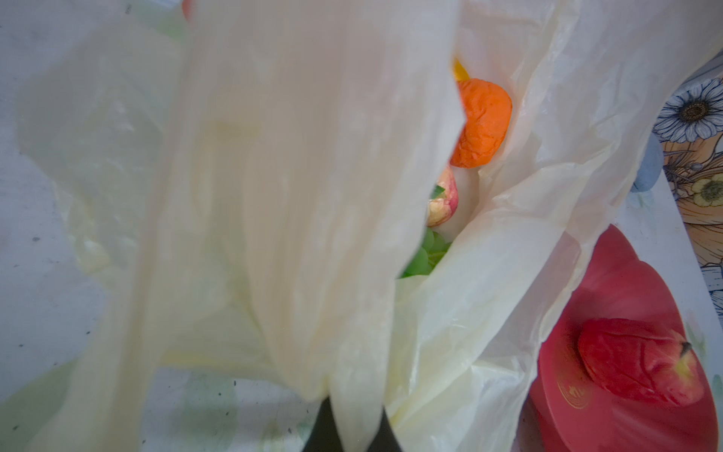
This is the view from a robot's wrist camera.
Input: Depth comparison between point [158, 41] and point [327, 428]: which is farther? Answer in a sentence.
Output: Point [158, 41] sits farther back.
Input: Point [145, 392] is how far from the camera? Answer in a sentence.
Output: It's 12.0 cm away.
Input: Can you measure point [94, 342] to point [525, 147]? Answer in a sentence.
Output: It's about 30.5 cm.
Input: Is the separation between point [94, 342] and the camera under 20 cm?
Output: yep
Input: From where this photo was taken, how far away is point [525, 147]? Tell me briefly.
Output: Depth: 21.5 cm.
